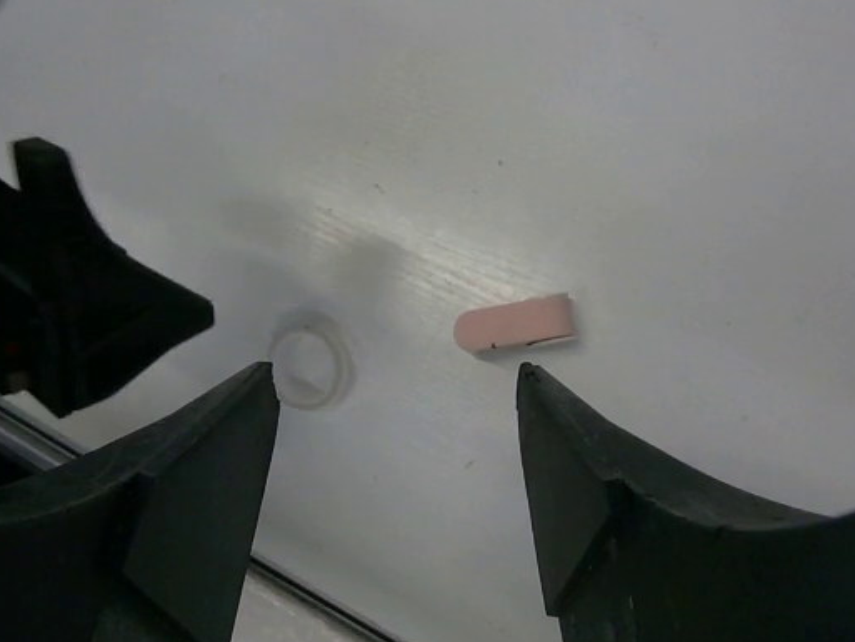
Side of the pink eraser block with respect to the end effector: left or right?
Right
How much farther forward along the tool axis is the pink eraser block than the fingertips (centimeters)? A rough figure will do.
13 cm
